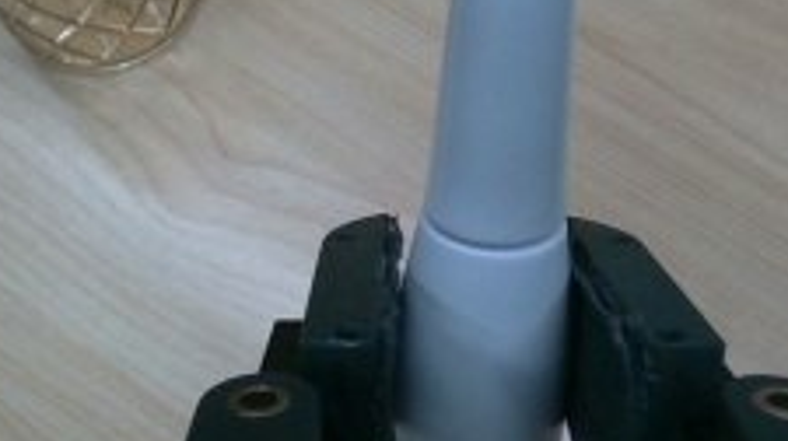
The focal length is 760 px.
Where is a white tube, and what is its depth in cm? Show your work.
Location: (478, 390)
Opposite edges: (420, 227), (567, 235)
Size in the image = sqrt((567 - 420)**2 + (235 - 227)**2) = 147 px
Real size ~ 1.7 cm
Depth = focal length * real size / size in the image = 760 * 1.7 / 147 = 8.8 cm
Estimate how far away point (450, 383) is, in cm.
8.8
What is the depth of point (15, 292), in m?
0.231
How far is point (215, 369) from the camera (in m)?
0.221
